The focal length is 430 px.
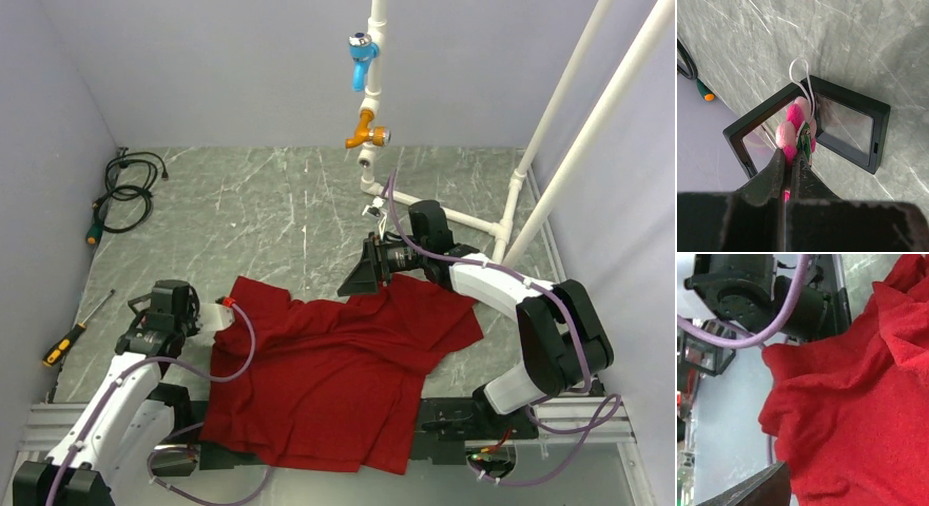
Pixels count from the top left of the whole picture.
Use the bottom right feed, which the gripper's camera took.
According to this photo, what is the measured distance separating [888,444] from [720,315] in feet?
0.75

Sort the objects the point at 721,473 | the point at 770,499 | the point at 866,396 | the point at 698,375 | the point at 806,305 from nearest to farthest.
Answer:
the point at 770,499 → the point at 866,396 → the point at 806,305 → the point at 721,473 → the point at 698,375

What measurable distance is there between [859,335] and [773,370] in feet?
0.31

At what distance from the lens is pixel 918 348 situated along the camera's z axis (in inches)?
10.96

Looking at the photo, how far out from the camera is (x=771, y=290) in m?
0.47

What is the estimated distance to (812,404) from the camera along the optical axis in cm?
44.4

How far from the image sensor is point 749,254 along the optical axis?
460 mm

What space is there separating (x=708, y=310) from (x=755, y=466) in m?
0.24

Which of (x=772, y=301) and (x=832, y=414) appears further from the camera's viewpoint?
(x=772, y=301)

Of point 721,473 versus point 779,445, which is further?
point 721,473

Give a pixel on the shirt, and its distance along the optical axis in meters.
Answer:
[923, 432], 0.338 meters

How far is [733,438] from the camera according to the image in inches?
28.64

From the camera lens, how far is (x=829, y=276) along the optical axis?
0.56 metres

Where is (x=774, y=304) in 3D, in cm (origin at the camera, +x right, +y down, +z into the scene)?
(-2.7, -7.8, 48.1)

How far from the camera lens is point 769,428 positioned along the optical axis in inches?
18.21

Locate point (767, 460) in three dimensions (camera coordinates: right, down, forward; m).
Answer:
(-0.045, 0.108, 0.593)

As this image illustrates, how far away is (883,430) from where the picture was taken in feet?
1.25

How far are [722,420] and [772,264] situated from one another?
38.6 cm
